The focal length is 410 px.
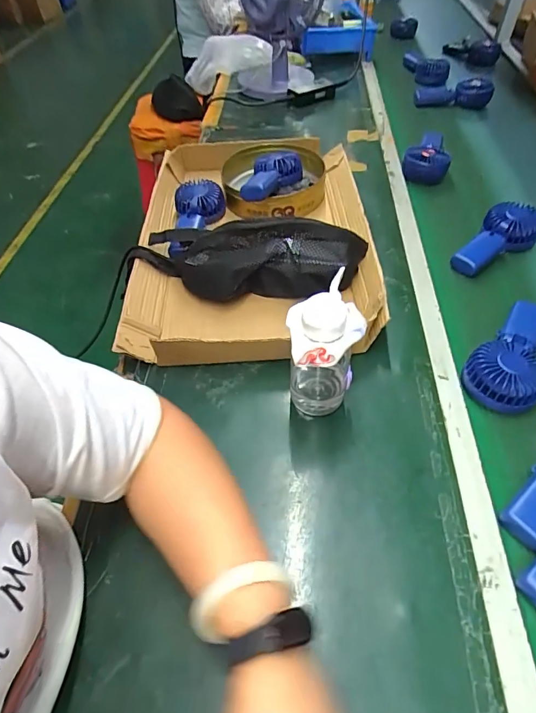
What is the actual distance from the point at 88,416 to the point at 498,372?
0.438 meters

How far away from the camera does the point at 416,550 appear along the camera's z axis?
0.393 metres

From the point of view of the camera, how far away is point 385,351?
1.837ft

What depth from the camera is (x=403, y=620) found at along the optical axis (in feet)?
1.176

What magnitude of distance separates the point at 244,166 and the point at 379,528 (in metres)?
0.684

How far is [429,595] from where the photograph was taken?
0.369 metres

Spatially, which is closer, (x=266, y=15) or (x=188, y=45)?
(x=266, y=15)

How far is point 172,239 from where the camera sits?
627mm

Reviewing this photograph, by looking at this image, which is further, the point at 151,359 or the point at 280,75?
the point at 280,75

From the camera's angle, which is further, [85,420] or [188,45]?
[188,45]

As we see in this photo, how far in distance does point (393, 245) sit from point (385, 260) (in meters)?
0.028

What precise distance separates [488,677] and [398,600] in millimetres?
81

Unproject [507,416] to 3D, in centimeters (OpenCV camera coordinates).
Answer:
(28.5, 7.2, 49.4)

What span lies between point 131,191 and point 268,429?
1769mm

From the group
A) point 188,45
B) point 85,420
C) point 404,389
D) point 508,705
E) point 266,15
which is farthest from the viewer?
point 188,45

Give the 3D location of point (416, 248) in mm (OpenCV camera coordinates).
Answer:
(239, -174, 666)

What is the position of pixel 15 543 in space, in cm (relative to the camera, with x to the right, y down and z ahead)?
(-15.0, 11.1, 24.6)

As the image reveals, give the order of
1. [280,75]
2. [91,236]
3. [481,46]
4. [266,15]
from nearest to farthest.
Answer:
[266,15], [280,75], [481,46], [91,236]

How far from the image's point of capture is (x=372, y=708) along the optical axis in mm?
323

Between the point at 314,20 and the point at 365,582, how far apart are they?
124.7 centimetres

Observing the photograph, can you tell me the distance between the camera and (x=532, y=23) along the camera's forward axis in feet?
3.725

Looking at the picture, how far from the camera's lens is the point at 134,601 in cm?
38.3

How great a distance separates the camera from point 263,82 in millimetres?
1056
